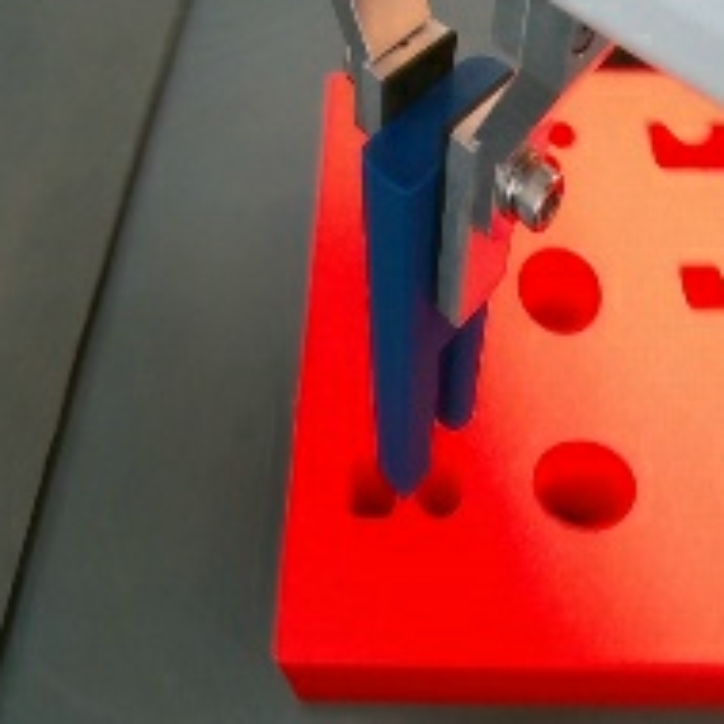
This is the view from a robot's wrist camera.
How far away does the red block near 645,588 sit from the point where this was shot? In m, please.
Approximately 0.197 meters

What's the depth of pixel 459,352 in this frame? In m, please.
Approximately 0.176 meters

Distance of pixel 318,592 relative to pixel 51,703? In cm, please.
Approximately 12.4 centimeters

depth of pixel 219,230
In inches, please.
Approximately 13.7 inches

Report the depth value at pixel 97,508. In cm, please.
Approximately 28.0 centimeters

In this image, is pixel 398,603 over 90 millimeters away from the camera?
Yes

